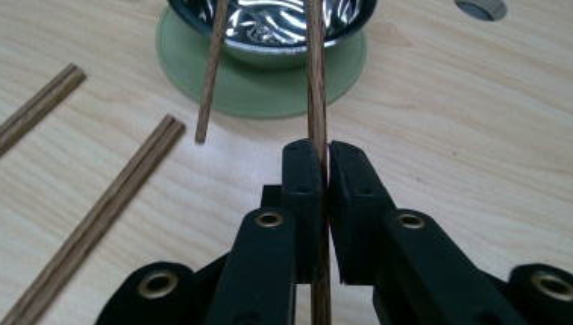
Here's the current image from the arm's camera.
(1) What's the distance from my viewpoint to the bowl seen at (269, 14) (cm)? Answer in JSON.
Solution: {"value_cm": 24.9}
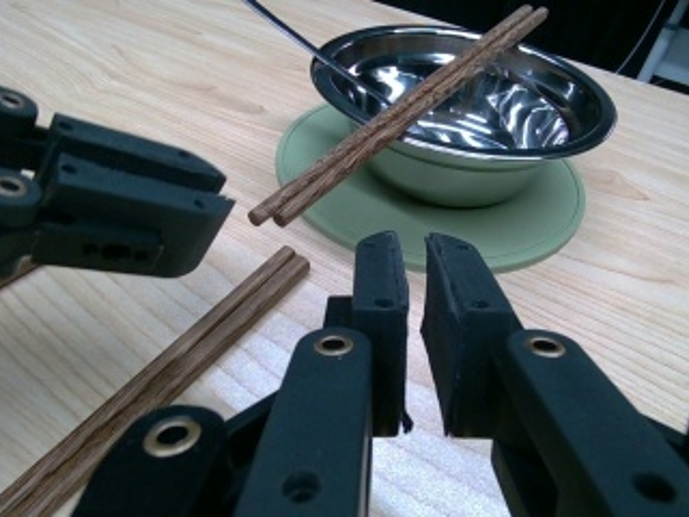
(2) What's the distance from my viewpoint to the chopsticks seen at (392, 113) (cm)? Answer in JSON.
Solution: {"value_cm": 16.8}
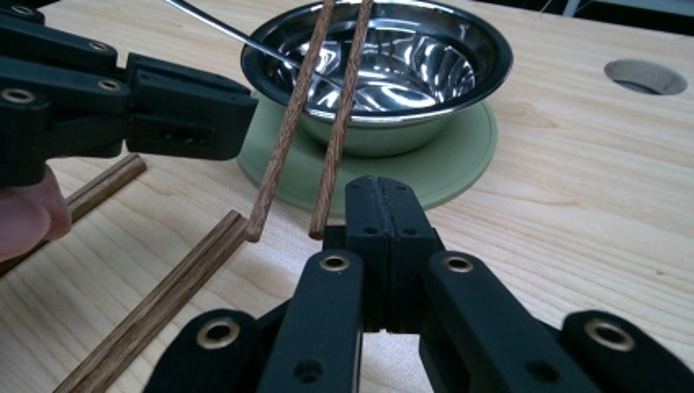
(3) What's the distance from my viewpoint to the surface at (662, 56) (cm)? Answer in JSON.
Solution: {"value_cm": 27.1}
